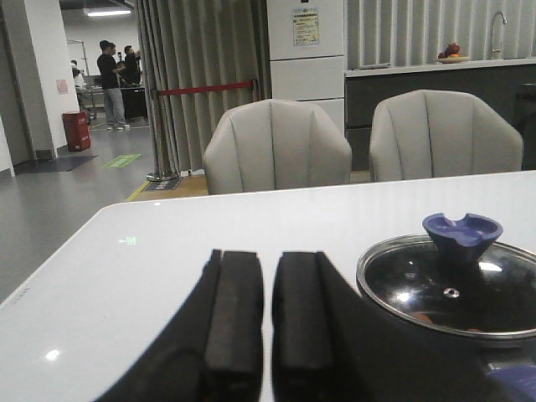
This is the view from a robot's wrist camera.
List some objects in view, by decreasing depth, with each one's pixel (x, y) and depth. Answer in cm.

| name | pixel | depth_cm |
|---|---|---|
| beige chair | [266, 144] | 140.2 |
| beige chair | [423, 133] | 138.4 |

